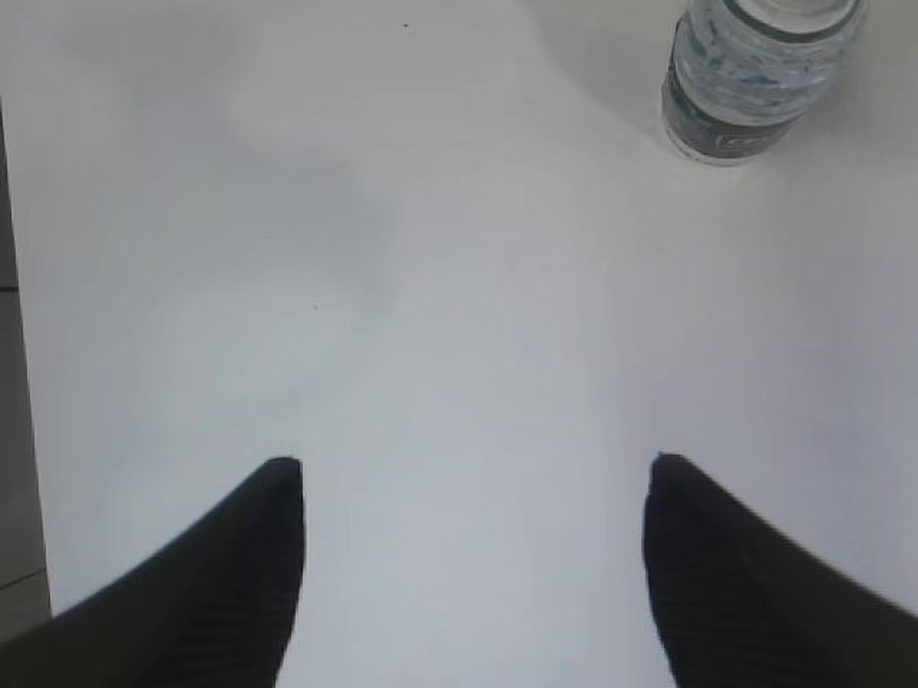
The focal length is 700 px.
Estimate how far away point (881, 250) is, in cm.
33.4
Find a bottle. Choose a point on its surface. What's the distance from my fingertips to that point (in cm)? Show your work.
Where the fingertips would meet: at (472, 506), depth ~ 12.0 cm
Bottle: at (753, 60), depth ~ 22.8 cm
Ahead = object depth - fingertip depth = 22.8 - 12.0 = 10.8 cm
Right of the fingertips ~ 9.2 cm
Down from the fingertips ~ -11.5 cm
Distance = sqrt(ahead**2 + right**2 + down**2) = sqrt(10.8**2 + 9.2**2 + (-11.5)**2) = 18.3 cm
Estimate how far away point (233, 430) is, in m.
0.409
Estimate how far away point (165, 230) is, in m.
0.418
